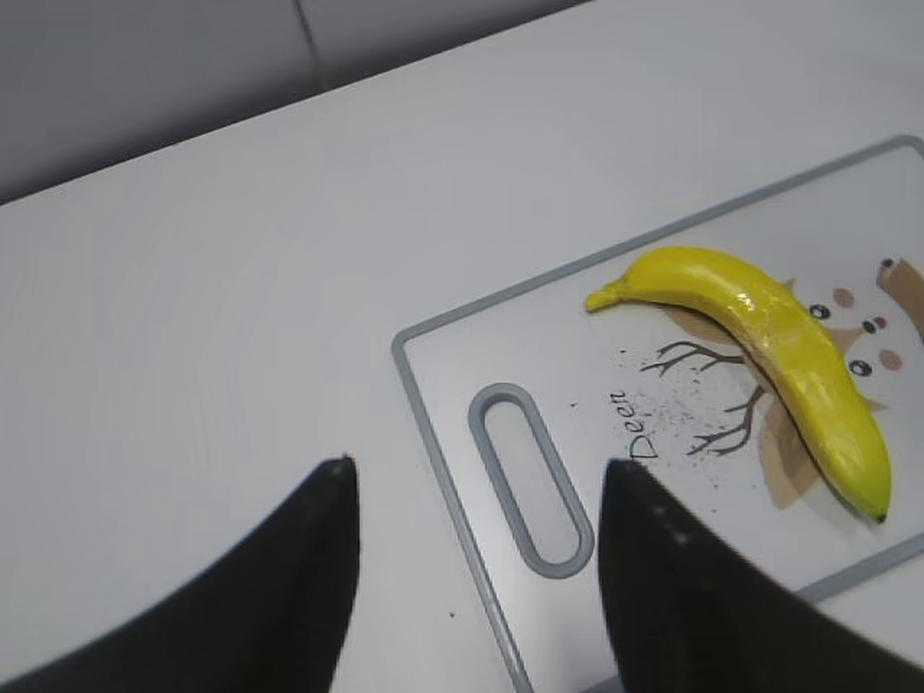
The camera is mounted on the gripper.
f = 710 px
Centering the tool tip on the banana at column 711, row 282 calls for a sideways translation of 13 cm to the right.
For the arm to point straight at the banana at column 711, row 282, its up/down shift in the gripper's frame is 4 cm down.
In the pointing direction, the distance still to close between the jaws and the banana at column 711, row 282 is 28 cm.
